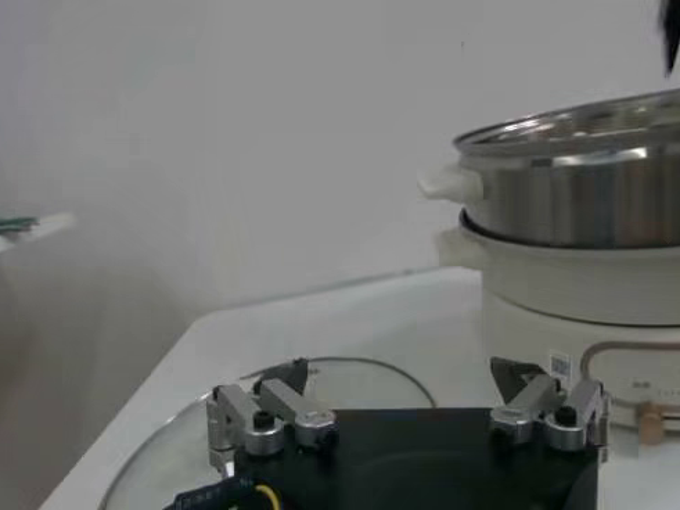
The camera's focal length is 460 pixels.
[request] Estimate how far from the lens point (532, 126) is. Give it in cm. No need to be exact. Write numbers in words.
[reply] forty-seven centimetres
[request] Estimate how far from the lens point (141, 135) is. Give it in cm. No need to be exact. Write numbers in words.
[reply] seventy centimetres
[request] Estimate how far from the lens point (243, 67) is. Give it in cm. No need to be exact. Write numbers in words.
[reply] sixty-six centimetres
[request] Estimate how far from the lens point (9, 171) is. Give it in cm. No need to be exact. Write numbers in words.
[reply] seventy-four centimetres
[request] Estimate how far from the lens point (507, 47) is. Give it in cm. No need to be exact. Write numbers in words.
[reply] sixty-two centimetres
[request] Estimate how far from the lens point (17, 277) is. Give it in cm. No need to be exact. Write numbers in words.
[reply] seventy-nine centimetres
